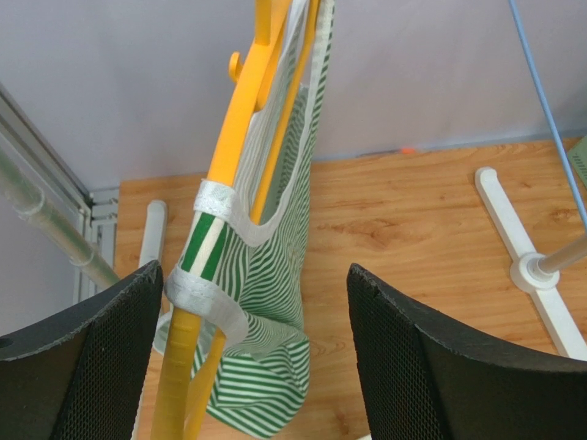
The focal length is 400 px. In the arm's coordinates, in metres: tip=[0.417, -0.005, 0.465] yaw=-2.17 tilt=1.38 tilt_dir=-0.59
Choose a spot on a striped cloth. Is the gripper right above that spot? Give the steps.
Striped cloth: pixel (265, 401)
Where the gripper would land: (269, 394)
Gap right in the image ≈ -0.007 m
Gap up in the image ≈ -0.007 m
Image right, in the arm's axes = (cos(yaw), sin(yaw)) = (cos(-2.17), sin(-2.17)) = (-0.564, -0.826)
Image up, in the arm's axes = (-sin(yaw), cos(yaw)) = (0.826, -0.564)
Move = gap right * image right + gap up * image up = -0.007 * (-0.564, -0.826) + (-0.007) * (0.826, -0.564) = (-0.002, 0.010) m
Goal = tip + move = (0.417, -0.005) + (-0.002, 0.010) = (0.415, 0.005) m
Length of the move = sqrt((-0.002)^2 + 0.010^2) = 0.010 m
Lined up (within 0.02 m)? 0.010 < 0.02, so yes
